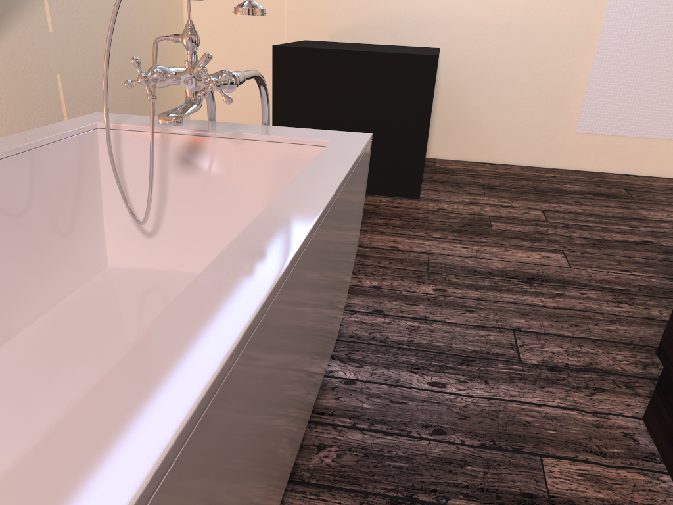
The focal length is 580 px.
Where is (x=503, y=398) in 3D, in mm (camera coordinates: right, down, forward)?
(466, 341, 1623)

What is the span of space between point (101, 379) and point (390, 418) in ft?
3.67

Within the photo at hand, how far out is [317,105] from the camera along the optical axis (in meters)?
3.20

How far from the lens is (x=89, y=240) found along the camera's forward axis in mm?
1524

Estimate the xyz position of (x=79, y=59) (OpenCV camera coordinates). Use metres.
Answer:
(-1.34, -1.13, 3.05)

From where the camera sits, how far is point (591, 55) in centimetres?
386

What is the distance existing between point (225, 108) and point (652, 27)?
9.75 feet

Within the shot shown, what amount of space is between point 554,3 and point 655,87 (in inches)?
34.7

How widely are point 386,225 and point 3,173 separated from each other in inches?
76.1

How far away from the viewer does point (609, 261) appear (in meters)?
2.59

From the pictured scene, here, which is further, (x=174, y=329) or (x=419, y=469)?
(x=419, y=469)

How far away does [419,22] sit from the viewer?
3.96 metres

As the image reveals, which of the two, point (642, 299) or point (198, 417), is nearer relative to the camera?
point (198, 417)

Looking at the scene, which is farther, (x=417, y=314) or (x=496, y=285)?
(x=496, y=285)

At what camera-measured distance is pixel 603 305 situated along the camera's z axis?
7.15 feet

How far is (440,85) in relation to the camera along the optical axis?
4.10 metres

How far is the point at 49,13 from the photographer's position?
9.13 feet

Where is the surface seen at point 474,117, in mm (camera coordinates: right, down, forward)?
(986, -1129, 4152)

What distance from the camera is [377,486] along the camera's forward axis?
4.30 ft

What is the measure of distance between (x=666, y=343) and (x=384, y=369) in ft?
2.42

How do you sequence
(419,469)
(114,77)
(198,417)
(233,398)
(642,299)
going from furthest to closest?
(114,77) → (642,299) → (419,469) → (233,398) → (198,417)

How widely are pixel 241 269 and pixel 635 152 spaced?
4108mm

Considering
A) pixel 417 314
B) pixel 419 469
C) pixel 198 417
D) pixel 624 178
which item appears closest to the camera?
pixel 198 417
